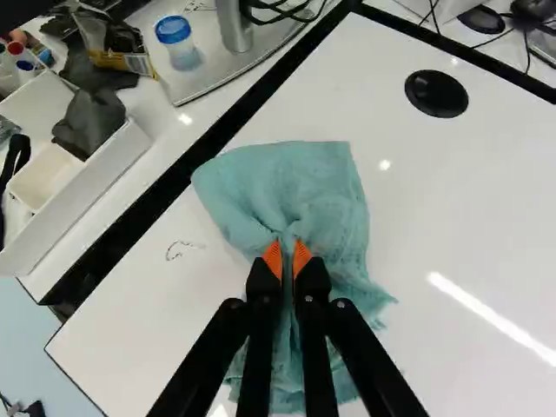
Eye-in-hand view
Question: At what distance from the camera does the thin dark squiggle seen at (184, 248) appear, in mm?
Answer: 214

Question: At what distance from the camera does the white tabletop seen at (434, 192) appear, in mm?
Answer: 237

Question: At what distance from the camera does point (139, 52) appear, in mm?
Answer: 329

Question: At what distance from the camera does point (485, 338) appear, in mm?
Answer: 188

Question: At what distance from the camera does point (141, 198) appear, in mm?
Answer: 287

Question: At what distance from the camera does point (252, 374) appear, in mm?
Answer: 88

